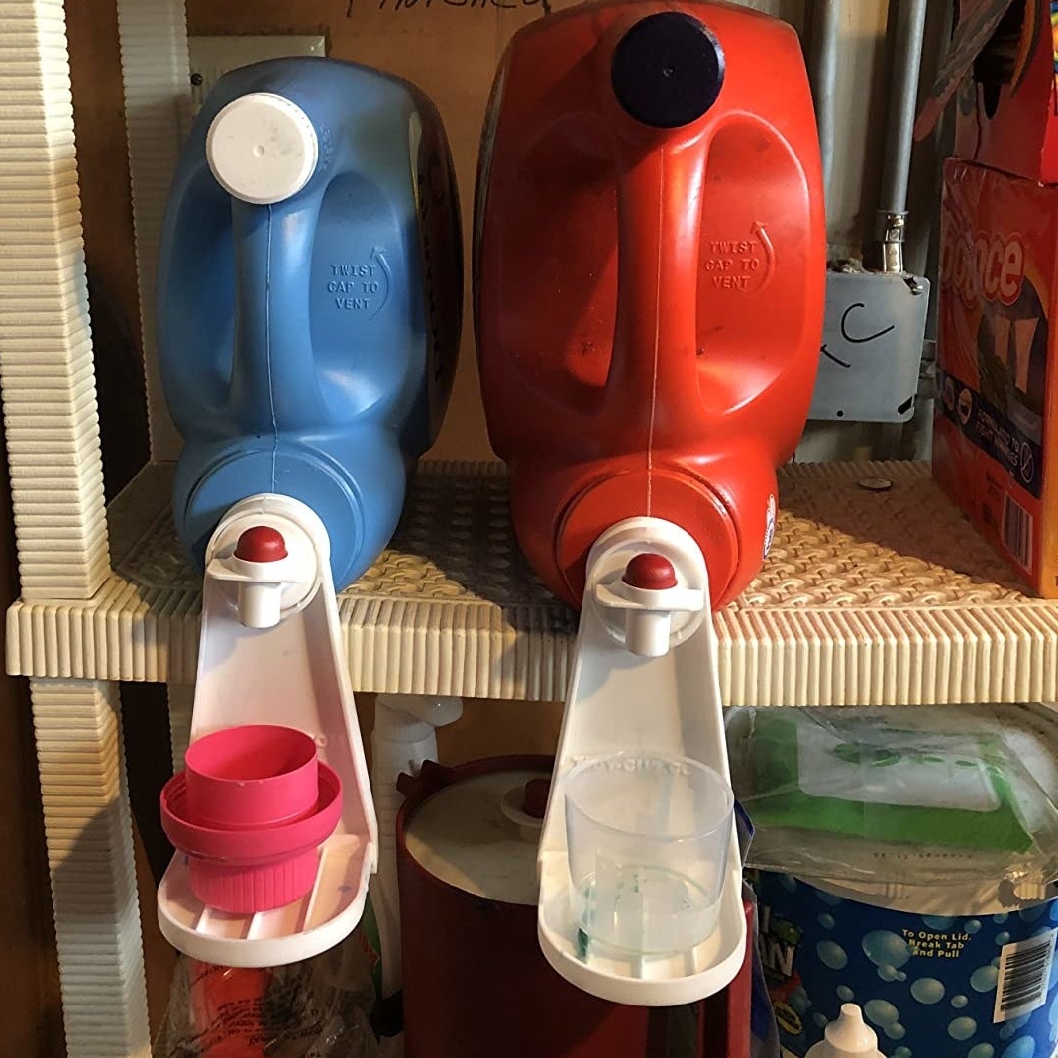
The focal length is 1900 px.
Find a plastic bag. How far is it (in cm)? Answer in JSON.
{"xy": [272, 1009], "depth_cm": 88.8}
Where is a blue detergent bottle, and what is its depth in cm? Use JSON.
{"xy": [310, 297], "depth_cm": 80.8}
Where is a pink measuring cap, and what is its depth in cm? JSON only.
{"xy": [252, 815], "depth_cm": 74.6}
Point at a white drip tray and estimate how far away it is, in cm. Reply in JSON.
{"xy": [274, 925], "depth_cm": 75.3}
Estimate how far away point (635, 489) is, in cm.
77.5
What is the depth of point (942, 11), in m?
1.036
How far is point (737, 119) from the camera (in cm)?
77.1
